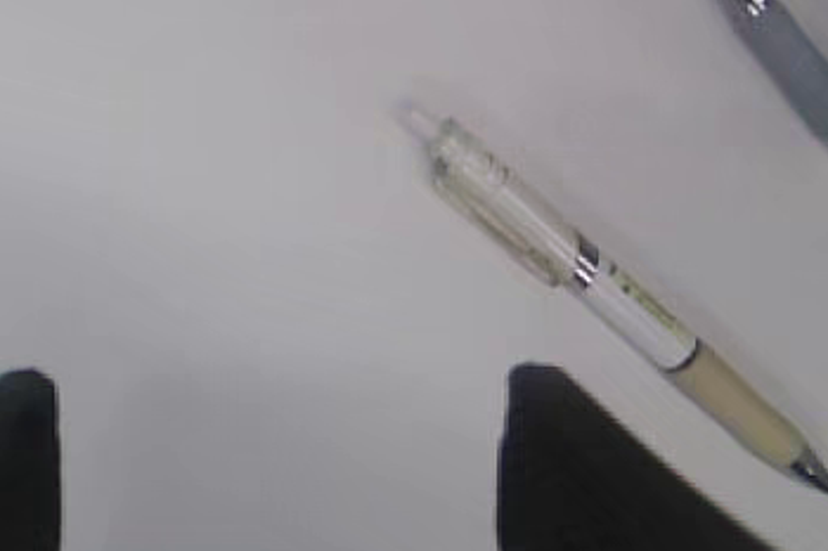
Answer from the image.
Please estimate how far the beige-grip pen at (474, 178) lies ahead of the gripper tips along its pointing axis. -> 6.5 in
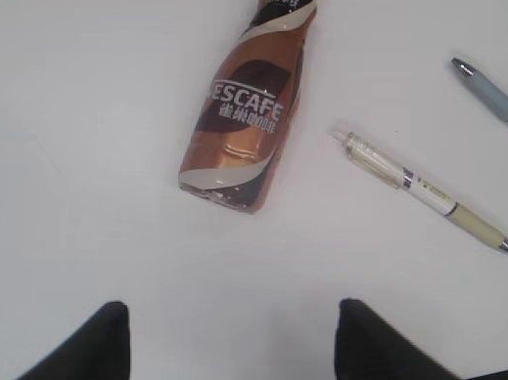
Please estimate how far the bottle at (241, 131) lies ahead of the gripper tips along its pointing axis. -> 7.1 in
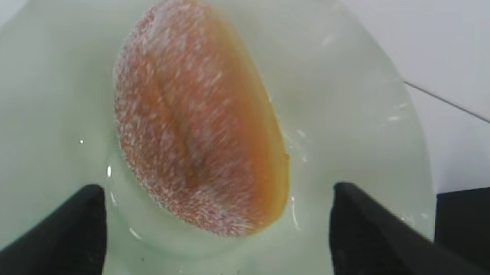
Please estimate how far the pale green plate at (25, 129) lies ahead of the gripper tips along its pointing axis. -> 3.3 in
